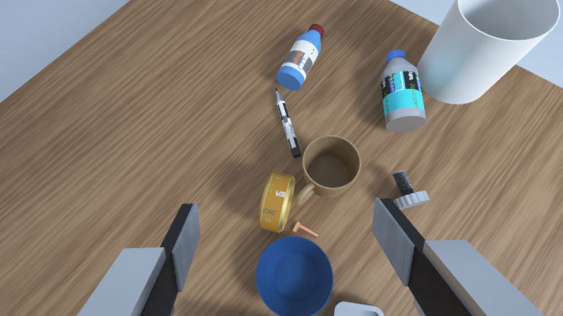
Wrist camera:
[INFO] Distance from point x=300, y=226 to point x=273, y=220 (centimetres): 7.4
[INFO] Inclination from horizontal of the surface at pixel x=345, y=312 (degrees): 0
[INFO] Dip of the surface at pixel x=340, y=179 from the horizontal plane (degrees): 0
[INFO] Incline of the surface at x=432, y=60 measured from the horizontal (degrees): 90
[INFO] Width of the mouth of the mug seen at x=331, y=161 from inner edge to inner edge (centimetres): 7.7
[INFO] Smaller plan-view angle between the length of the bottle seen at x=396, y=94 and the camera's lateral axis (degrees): 89
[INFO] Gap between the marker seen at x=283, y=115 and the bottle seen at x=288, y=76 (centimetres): 1.1
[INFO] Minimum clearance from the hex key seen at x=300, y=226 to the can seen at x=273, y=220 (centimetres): 1.4
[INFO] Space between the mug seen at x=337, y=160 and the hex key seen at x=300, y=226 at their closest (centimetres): 2.9
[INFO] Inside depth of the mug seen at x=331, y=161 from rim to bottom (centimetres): 7.0
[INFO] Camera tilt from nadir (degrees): 20
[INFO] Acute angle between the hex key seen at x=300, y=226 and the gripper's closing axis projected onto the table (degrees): 32
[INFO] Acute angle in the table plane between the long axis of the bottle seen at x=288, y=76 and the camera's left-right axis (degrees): 64
